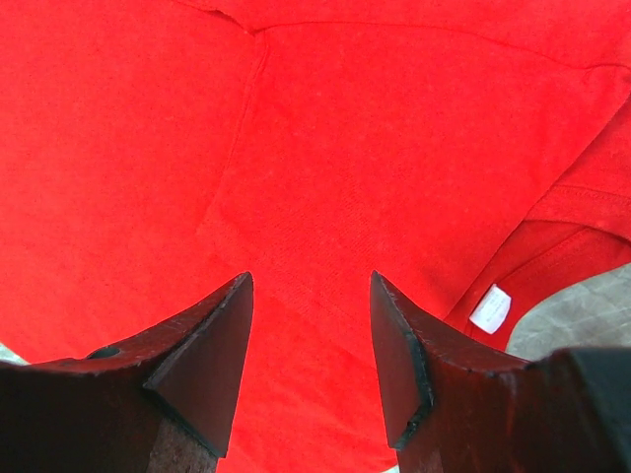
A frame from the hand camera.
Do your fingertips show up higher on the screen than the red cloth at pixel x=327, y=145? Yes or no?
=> no
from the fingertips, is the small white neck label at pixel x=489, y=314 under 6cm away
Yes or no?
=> no
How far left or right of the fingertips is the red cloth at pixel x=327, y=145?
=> 0.7cm to the right
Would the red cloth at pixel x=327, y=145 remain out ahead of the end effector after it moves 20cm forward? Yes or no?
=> no
